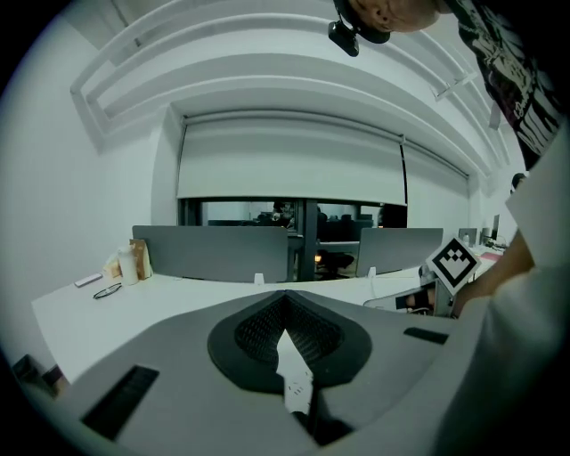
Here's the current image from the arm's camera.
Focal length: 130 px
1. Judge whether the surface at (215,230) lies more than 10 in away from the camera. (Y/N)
Y.
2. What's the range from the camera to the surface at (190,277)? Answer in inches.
20.8 in.
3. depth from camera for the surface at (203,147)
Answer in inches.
29.5 in.
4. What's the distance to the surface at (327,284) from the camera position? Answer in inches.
21.9 in.
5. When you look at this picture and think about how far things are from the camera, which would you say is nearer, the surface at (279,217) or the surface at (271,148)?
The surface at (271,148).
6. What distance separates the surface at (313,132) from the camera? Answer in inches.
30.9 in.
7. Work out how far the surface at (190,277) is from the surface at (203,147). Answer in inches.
31.8 in.
